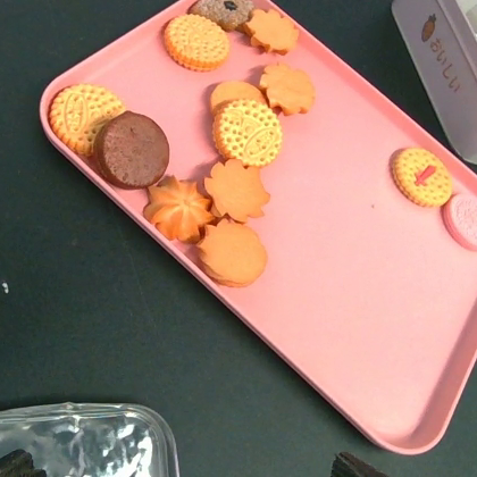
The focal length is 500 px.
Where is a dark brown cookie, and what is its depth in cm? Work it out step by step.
Position in the image: (131, 139)
Opposite edges: (131, 111), (131, 187)
Apparent size = 187 - 111 = 76 px
Actual size ≈ 4.4 cm
Depth = focal length * actual size / apparent size = 500 * 4.4 / 76 = 28.9 cm
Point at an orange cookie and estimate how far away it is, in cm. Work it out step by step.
Position in the image: (194, 36)
Opposite edges: (165, 27), (226, 58)
Apparent size = sqrt((226 - 165)^2 + (58 - 27)^2) = 68 px
Actual size ≈ 4.8 cm
Depth = focal length * actual size / apparent size = 500 * 4.8 / 68 = 35.3 cm
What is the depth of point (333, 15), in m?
0.425
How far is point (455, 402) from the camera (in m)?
0.282
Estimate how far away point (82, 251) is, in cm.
27.3
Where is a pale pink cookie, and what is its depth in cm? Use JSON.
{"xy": [471, 222], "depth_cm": 35.4}
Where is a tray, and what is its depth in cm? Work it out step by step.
Position in the image: (371, 301)
Opposite edges: (128, 33), (476, 356)
Apparent size = sqrt((476 - 128)^2 + (356 - 33)^2) = 475 px
Actual size ≈ 30.5 cm
Depth = focal length * actual size / apparent size = 500 * 30.5 / 475 = 32.1 cm
